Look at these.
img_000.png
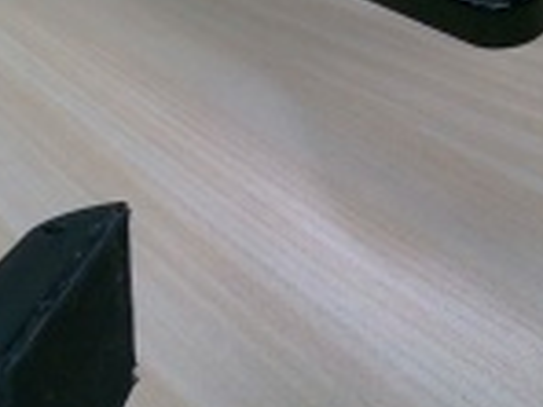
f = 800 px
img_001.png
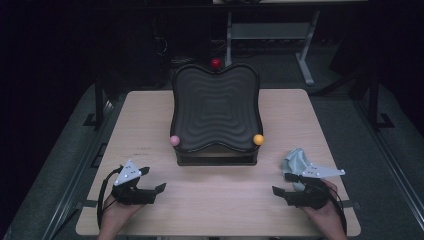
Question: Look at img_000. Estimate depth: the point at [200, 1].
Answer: 9.4 inches

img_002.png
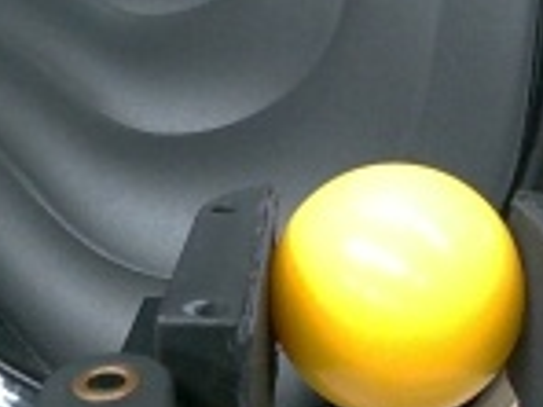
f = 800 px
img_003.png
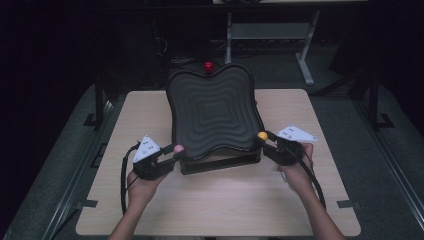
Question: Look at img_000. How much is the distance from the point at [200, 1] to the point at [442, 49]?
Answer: 3.1 inches

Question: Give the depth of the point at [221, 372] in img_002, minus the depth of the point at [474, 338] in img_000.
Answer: -3.2 inches

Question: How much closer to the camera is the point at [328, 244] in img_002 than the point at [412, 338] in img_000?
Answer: 2.7 inches

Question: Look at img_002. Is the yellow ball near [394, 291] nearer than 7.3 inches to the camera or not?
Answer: yes

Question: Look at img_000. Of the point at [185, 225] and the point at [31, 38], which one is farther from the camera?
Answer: the point at [31, 38]

